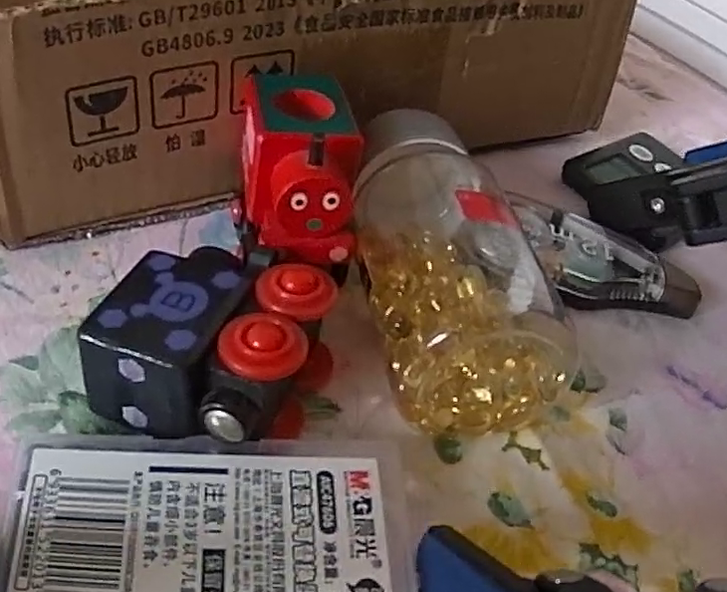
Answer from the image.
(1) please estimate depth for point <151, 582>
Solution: 13.2 centimetres
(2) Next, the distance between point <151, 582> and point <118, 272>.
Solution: 10.2 centimetres
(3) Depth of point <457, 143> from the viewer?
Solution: 21.5 centimetres
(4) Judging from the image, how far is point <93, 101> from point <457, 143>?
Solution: 10.4 centimetres
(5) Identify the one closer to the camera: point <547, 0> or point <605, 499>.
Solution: point <605, 499>
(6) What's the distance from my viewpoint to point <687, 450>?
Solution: 19.6 centimetres
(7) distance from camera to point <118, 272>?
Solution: 20.6 centimetres
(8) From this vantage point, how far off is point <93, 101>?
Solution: 18.9 centimetres
